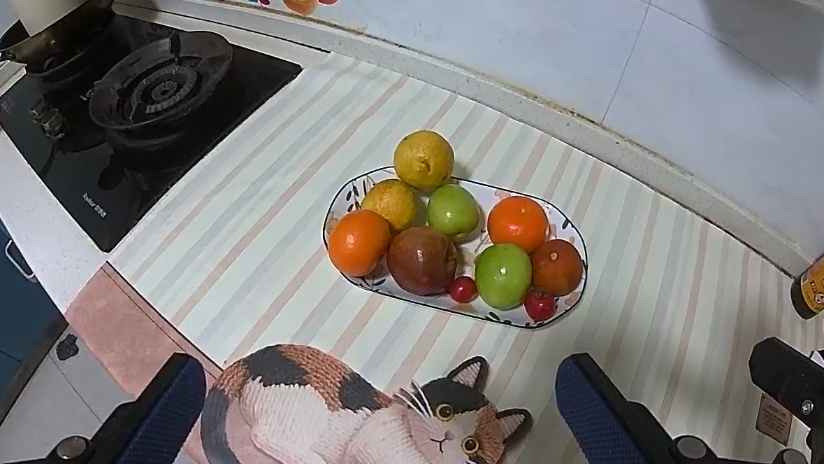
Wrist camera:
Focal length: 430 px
Q: Treated as a south-up map, would the larger yellow citrus at (x=423, y=159) lie to the north of the dark red apple?
A: no
Q: In a coordinate system for this image where y increases upward, would the dark red apple get a lower y value than the larger yellow citrus at (x=423, y=159)?
A: yes
Q: Pulling the oval plate at (x=574, y=250) toward the side edge of the photo it's farthest from: right or left?
A: left
Q: Between the oval plate at (x=574, y=250) and the image centre, which has the larger pixel x-coordinate, the object or the centre?
A: the object
